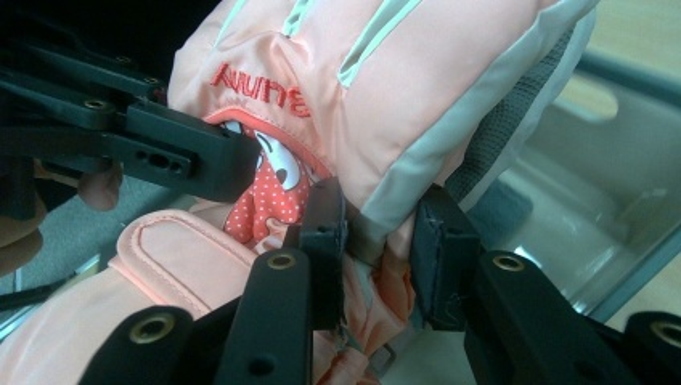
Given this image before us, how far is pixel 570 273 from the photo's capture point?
20.3cm

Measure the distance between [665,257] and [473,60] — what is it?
11.6cm

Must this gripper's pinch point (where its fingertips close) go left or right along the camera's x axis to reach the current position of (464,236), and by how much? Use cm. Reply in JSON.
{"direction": "right", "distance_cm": 1.7}

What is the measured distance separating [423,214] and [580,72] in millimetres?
156

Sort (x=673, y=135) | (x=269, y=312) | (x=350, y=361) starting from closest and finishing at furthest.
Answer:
(x=269, y=312) → (x=350, y=361) → (x=673, y=135)

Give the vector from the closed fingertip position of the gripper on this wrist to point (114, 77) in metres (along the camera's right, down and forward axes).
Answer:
(-0.093, -0.049, 0.017)

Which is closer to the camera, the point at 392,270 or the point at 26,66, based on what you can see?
the point at 392,270

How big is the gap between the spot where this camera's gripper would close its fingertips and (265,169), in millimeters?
38

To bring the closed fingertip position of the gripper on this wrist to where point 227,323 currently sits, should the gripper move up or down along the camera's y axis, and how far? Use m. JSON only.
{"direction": "down", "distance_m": 0.017}

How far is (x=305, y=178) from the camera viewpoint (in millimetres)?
123

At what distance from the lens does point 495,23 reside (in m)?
0.062

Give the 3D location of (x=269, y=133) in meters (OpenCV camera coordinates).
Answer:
(-0.024, -0.020, 0.118)

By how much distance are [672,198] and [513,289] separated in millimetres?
172

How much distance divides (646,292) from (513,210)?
0.078 m

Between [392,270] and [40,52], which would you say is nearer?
[392,270]

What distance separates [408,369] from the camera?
0.202 meters

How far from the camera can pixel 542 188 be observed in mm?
232

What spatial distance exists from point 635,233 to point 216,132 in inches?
9.29

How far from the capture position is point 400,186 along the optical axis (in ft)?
0.264

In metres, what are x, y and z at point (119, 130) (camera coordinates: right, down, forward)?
(-0.064, -0.018, 0.101)

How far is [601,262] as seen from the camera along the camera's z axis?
20.1cm

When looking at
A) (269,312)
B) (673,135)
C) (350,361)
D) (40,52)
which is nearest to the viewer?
(269,312)

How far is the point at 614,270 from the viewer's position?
19.8 cm

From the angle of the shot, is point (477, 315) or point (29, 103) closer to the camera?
point (477, 315)

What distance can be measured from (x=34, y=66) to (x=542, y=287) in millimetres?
167

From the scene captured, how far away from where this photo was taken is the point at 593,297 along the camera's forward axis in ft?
0.639

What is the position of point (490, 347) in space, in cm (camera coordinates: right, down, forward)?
(2.8, 2.9, 6.5)
